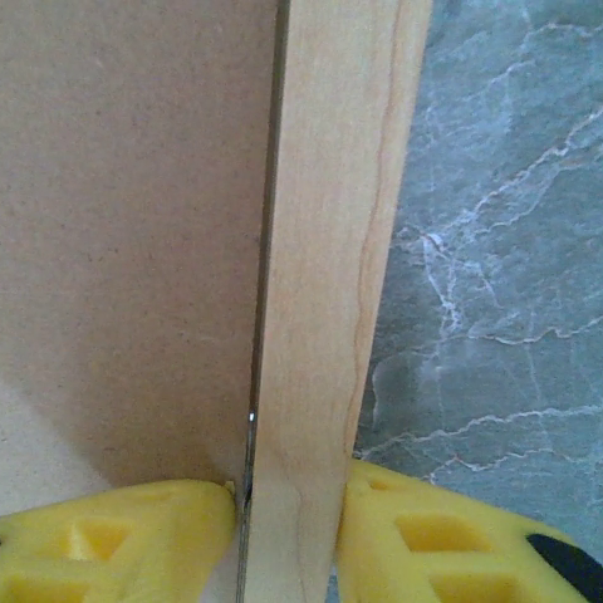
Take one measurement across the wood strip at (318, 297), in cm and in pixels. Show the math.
Physical size ≈ 1.5 cm
Endpoints: (266, 289), (376, 307)
Apparent size = √((376 - 266)² + (307 - 289)²) = 111 px
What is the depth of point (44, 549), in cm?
6.4
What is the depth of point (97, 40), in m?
0.06
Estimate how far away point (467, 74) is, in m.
0.07
